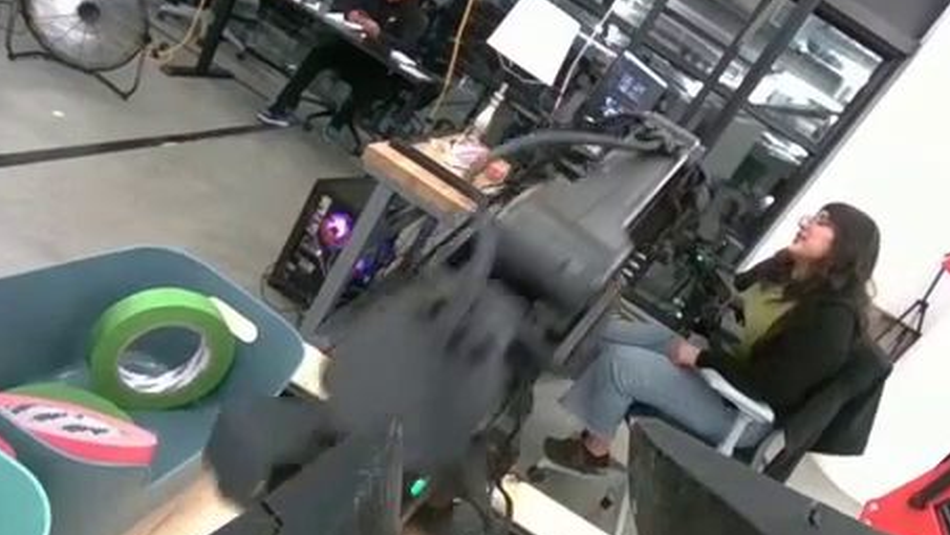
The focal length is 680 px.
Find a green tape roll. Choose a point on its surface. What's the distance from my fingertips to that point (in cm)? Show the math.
Where the fingertips would meet: pixel (520, 446), depth: about 11.0 cm
Green tape roll: pixel (156, 309), depth: about 55.8 cm
Ahead = object depth - fingertip depth = 55.8 - 11.0 = 44.8 cm
Right of the fingertips: about -25.8 cm
Down from the fingertips: about -3.4 cm
Straight-line distance = sqrt(ahead^2 + right^2 + down^2) = sqrt(44.8^2 + (-25.8)^2 + (-3.4)^2) = 51.8 cm
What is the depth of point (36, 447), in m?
0.387
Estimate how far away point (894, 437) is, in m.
3.565
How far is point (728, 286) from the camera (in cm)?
180.2
